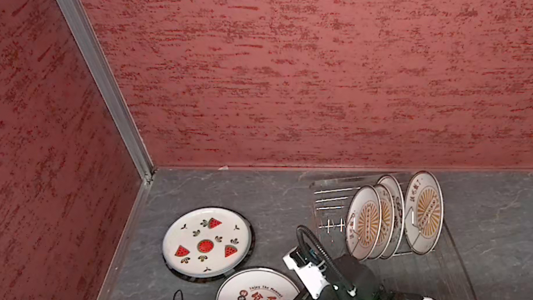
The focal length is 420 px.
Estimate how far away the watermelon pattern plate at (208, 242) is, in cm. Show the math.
Real size ~ 22.1 cm
Edge pixels: (162, 242), (253, 242)
Apparent size = 253 - 162 = 91 px
Depth = focal length * real size / apparent size = 420 * 22.1 / 91 = 102.0 cm
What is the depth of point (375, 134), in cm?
118.2
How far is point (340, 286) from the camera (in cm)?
63.9
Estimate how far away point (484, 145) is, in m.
1.218
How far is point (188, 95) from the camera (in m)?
1.087
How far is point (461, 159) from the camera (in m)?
1.263
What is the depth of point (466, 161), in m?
1.265
